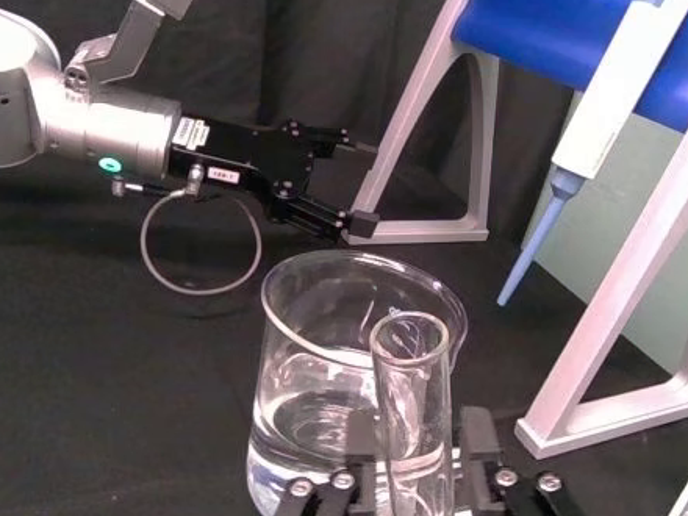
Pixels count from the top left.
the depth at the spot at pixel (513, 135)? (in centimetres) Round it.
About 98 cm from the camera.
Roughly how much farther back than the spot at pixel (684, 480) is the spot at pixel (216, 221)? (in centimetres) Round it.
It's 19 cm deeper.
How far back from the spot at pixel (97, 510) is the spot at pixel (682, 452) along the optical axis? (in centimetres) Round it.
The spot at pixel (682, 452) is farther by 11 cm.
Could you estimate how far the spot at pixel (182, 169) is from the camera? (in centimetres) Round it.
Estimated at 43 cm.
